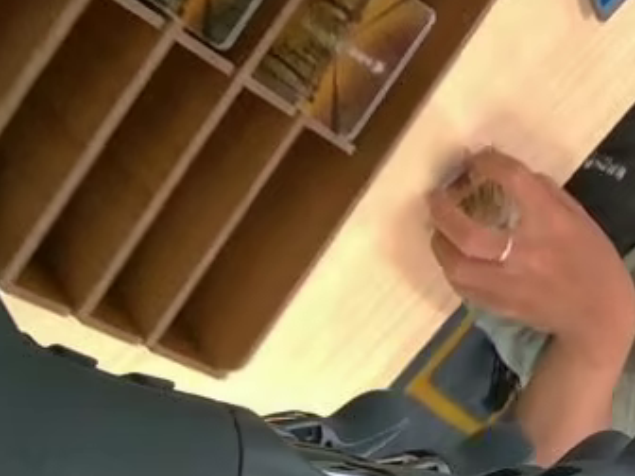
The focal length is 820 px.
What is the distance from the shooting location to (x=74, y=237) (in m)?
0.310

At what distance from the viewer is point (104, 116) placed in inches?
11.09

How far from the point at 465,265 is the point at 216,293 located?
9.85 inches

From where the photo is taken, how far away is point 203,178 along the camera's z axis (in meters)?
0.311

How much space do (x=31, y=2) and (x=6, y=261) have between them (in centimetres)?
8.2

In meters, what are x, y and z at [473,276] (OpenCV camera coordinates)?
(0.105, 0.026, 0.540)

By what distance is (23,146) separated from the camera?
29.9 centimetres

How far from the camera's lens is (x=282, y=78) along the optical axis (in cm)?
29.8

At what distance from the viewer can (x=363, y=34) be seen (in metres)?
0.290

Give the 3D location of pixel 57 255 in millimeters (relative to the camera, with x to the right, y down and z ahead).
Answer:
(-88, 6, 312)

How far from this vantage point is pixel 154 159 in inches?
11.73

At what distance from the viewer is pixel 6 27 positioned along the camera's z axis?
27.8cm

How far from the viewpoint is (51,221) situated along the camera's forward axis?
28.9cm

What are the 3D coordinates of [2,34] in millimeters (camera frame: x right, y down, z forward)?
(-94, -63, 279)

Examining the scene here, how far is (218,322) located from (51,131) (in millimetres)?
90
